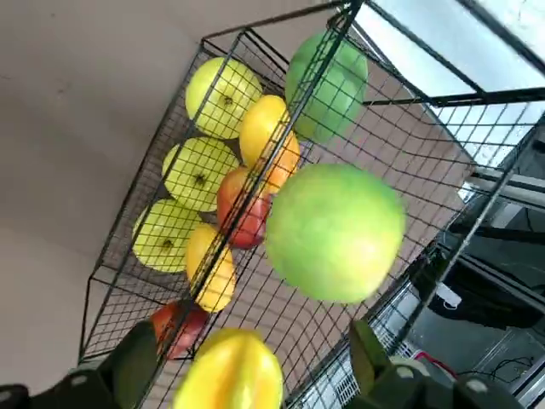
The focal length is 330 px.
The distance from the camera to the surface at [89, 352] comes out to 57.3 cm.
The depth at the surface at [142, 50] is 49.2 cm.
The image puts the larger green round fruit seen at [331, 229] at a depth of 20.0 cm.
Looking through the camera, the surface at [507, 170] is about 16.2 cm away.
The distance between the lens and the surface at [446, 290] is 133.5 cm.
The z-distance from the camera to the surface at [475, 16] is 14.2 cm.
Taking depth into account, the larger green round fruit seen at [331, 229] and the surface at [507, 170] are 9.5 cm apart.
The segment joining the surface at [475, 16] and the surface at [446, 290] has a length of 140.8 cm.
